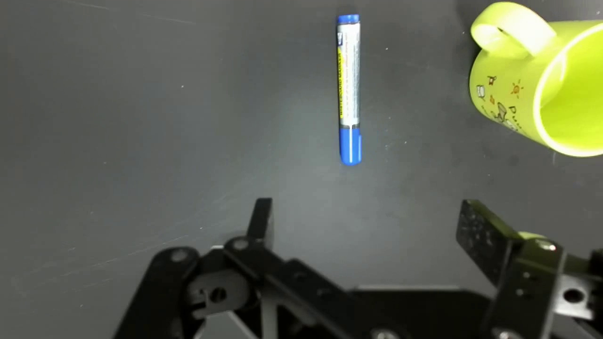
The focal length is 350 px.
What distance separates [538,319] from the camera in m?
0.074

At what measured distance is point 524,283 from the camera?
0.294ft

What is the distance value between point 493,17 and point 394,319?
23.0 centimetres

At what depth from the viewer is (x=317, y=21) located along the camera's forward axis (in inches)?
11.42

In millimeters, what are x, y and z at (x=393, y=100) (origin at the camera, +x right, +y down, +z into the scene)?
(83, -65, 317)

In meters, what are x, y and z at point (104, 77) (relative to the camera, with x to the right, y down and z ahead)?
(-0.174, -0.082, 0.304)

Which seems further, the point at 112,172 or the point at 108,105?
the point at 112,172

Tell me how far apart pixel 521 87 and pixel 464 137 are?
0.101 meters

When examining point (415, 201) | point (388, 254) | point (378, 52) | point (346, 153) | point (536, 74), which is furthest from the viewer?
point (388, 254)

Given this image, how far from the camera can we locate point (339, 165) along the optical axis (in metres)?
0.342

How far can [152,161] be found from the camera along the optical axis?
0.335 m

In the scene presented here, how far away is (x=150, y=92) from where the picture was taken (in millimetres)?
310

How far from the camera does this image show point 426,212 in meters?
0.364

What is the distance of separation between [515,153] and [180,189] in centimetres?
33.4

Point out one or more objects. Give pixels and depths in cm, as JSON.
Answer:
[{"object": "slim whiteboard marker", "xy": [349, 80], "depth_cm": 29.3}]

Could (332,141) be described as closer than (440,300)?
No

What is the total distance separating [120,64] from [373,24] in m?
0.220

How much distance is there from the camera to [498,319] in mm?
74
